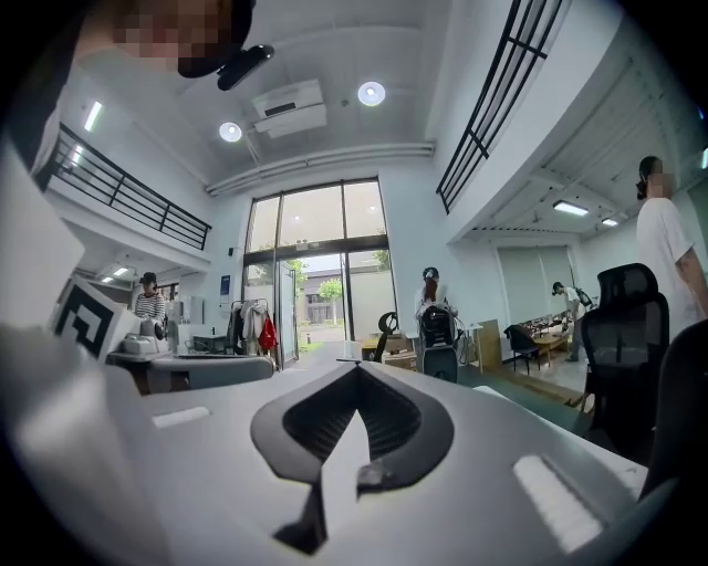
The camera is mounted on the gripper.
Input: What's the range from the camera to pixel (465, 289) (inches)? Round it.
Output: 110 inches
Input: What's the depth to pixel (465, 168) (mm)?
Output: 2129 millimetres
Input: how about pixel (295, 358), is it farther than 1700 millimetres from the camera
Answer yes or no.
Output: yes
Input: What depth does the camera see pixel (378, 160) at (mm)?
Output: 3433 millimetres
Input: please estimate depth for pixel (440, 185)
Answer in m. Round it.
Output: 2.97 metres
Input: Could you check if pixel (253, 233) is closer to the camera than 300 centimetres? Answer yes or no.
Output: no
